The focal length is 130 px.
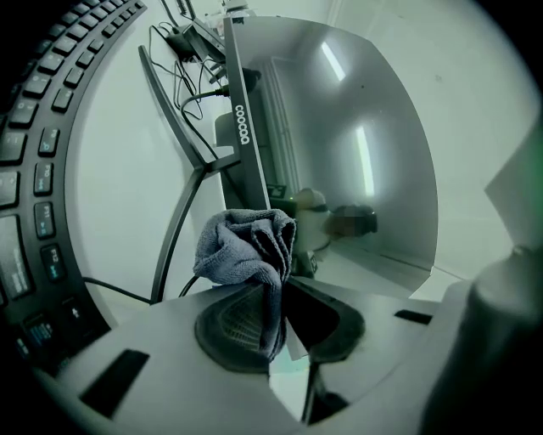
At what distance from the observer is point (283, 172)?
2.542 metres

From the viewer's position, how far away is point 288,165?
253.1cm

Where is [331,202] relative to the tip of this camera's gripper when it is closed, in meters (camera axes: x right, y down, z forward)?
(1.189, -0.318, 2.409)

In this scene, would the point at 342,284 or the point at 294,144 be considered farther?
the point at 294,144

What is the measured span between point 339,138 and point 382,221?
2078 millimetres

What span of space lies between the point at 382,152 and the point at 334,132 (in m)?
1.181

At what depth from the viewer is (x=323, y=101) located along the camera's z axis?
2357 mm

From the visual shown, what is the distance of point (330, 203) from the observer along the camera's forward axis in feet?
8.266

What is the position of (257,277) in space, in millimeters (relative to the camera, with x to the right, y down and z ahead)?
(-11, 43, 84)

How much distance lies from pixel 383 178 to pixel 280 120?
2.329 m

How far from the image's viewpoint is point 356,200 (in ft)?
8.202

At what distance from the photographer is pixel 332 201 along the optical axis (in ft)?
8.263

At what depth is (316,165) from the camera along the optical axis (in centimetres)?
250.1

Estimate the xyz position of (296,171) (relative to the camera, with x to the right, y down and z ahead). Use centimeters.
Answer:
(46.8, -90.9, 252.7)

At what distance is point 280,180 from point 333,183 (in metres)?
1.129

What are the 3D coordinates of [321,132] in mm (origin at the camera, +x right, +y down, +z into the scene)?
(1044, -1836, 2435)

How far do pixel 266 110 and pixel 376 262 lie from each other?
4.186 metres

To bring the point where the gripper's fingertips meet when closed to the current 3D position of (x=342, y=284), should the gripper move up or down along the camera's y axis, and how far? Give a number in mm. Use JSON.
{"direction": "down", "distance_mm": 1032}

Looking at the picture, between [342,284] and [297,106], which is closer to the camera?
[342,284]

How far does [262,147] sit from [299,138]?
2.729ft

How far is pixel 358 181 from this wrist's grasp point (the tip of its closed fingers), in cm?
308.4

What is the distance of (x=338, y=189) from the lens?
2507 mm

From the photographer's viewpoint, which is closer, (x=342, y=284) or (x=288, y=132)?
(x=342, y=284)

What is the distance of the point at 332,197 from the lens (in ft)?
8.254
